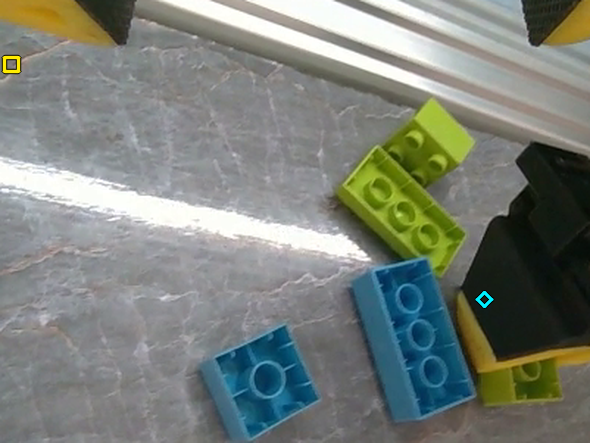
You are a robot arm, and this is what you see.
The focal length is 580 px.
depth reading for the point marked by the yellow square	23.3 cm.
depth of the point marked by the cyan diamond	22.0 cm.
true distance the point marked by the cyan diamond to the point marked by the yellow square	20.8 cm.
